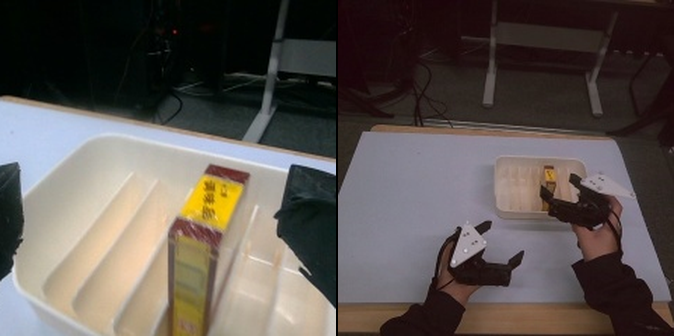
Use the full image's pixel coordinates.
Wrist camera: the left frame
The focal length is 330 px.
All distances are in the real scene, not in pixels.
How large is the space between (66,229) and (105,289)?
6.6 cm

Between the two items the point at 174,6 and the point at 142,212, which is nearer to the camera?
the point at 142,212

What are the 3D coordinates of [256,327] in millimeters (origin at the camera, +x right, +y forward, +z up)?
(60, 238, -110)

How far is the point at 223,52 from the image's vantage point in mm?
1632

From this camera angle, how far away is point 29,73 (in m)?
1.470

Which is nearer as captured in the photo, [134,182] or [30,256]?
[30,256]

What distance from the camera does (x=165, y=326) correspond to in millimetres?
186

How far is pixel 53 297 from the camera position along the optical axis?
0.670 feet

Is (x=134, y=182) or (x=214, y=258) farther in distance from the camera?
(x=134, y=182)

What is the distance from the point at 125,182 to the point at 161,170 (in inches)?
1.26

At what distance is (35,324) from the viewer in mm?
238

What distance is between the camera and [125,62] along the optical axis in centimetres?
156.7

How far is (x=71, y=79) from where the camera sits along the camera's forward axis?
1468 millimetres

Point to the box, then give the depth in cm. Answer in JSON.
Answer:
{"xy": [198, 244], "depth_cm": 14.7}

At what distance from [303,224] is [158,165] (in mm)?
192

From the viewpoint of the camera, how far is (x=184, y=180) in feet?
0.898

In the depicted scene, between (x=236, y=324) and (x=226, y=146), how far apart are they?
0.240 m

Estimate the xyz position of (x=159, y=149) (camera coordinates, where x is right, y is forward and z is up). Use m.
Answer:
(-0.008, 0.271, 0.015)
